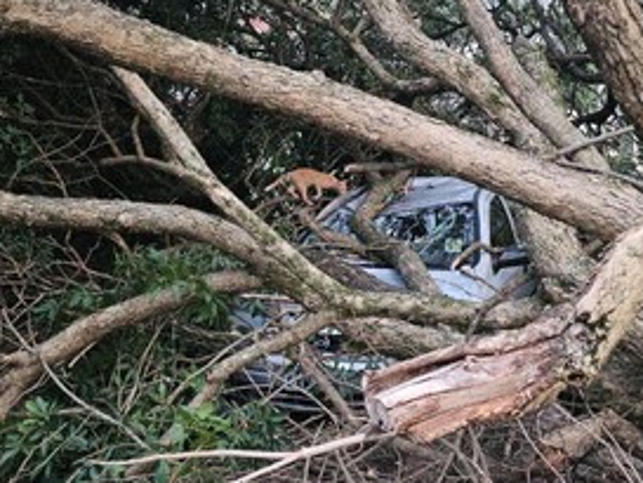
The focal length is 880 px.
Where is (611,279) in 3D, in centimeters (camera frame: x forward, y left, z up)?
(202, -66, -8)

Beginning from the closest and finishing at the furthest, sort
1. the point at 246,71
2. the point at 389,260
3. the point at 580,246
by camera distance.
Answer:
the point at 246,71 → the point at 580,246 → the point at 389,260

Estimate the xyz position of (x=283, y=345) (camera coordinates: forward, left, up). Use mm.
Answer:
(3829, 161, -442)

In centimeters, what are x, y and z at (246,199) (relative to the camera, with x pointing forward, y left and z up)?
(752, 64, 37)

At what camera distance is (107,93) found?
6465 mm

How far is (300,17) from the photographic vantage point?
749 centimetres

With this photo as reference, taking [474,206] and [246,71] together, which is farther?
[474,206]

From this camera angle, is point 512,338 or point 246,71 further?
point 246,71

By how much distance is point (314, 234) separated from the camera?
589 cm

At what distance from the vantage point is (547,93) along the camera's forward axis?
537 centimetres

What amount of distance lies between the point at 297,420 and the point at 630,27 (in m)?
3.21

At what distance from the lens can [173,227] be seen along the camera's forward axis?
4228 mm

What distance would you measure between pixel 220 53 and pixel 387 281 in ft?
8.45

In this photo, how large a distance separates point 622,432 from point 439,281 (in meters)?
1.93

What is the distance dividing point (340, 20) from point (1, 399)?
13.4 feet

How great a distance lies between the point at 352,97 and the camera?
362 cm

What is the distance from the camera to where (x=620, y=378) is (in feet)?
12.8

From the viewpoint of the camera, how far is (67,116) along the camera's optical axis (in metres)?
6.37

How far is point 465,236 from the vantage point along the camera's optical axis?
244 inches

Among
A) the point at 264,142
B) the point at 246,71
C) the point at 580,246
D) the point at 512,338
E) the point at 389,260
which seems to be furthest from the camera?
the point at 264,142

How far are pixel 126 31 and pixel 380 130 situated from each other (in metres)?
1.08

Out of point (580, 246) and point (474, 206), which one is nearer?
point (580, 246)

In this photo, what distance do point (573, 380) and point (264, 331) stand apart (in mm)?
2561
